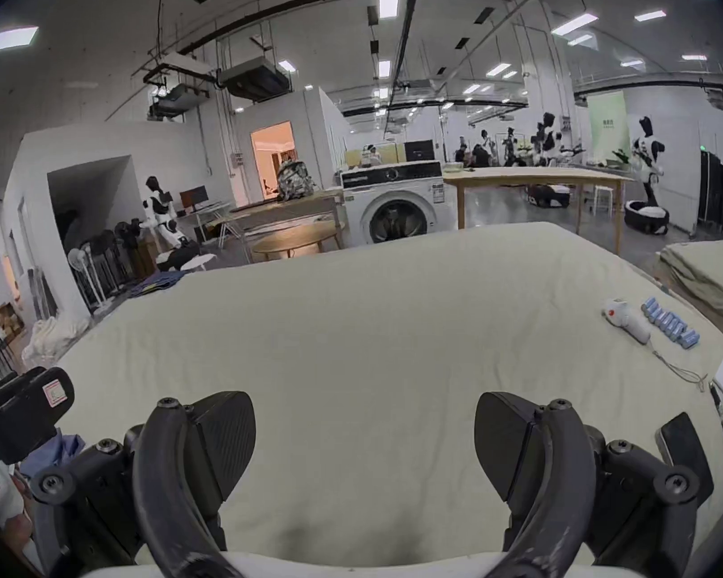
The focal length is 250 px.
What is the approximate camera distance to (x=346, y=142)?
7.543 meters

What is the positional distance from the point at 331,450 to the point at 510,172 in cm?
185.1

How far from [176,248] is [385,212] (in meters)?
3.345

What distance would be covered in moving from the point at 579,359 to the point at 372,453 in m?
0.354

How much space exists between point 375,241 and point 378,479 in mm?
1376

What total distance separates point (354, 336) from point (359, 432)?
21.2 centimetres

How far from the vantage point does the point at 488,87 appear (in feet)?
18.708

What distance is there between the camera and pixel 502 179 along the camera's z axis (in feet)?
4.166

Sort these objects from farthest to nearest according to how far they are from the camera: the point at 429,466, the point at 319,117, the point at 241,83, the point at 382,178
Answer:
the point at 319,117 > the point at 241,83 > the point at 382,178 > the point at 429,466

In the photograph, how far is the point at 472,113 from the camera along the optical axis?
6208 mm

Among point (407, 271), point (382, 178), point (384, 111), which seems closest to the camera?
point (407, 271)

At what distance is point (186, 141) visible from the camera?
14.364ft

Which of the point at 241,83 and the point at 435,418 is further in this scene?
the point at 241,83

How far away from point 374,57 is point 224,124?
207.51 inches

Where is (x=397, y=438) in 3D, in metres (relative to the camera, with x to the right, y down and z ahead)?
(0.046, 0.193, 0.290)

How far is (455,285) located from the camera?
1.946 ft

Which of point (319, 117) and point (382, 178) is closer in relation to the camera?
point (382, 178)

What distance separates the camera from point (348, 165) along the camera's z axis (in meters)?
6.817

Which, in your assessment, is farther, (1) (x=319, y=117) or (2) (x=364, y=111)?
(2) (x=364, y=111)

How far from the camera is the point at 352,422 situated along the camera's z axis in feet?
1.063

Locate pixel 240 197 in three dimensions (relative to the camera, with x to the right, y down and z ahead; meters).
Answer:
(-2.997, -2.215, 5.549)

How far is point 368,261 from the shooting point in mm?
821

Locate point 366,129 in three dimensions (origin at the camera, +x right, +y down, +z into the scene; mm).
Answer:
(152, -5203, 7223)
